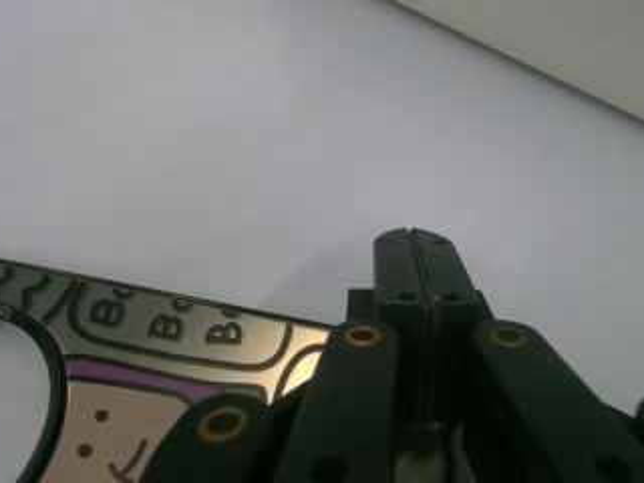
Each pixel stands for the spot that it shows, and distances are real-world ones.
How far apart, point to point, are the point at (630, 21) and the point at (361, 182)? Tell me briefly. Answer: ~8.8 cm
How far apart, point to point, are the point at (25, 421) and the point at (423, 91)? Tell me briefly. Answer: ~14.7 cm
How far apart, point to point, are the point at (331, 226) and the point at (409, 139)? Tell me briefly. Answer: ~4.0 cm
